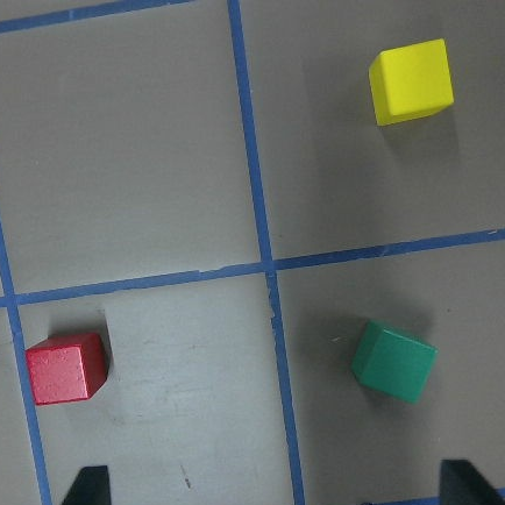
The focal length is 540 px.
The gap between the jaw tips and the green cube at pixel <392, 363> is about 315 mm.
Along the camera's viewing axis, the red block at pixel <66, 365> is 455 mm out.
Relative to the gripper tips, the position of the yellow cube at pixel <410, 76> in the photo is higher.
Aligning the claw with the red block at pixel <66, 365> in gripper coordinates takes 150 mm left and 45 mm down.
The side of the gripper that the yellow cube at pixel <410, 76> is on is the right.
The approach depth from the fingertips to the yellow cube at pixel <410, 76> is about 283 mm.
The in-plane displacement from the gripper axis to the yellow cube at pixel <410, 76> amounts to 130 mm right and 190 mm up.
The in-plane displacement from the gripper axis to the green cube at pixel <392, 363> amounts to 124 mm right and 42 mm down.
